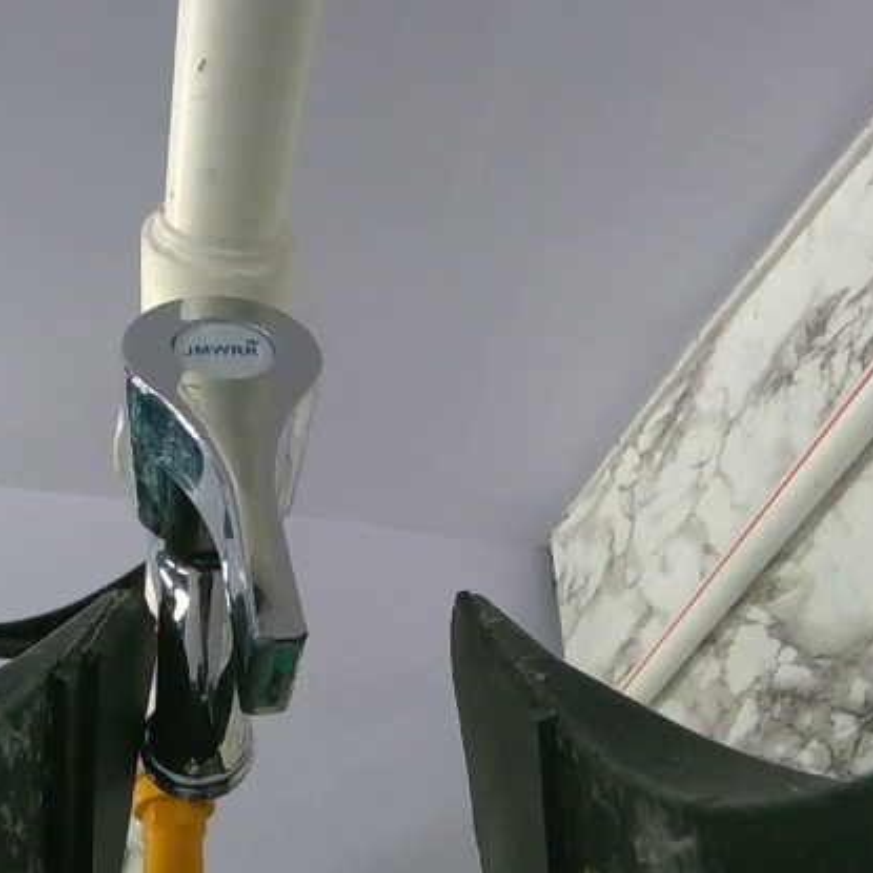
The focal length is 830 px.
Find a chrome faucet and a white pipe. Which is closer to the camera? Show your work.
Chrome faucet: at (221, 369), depth ≈ 12.1 cm
White pipe: at (215, 240), depth ≈ 16.5 cm
Comparison: 12.1 < 16.5
Closer to the camera: chrome faucet
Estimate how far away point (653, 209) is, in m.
0.572
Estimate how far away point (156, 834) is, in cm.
23.6
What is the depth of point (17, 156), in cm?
53.8
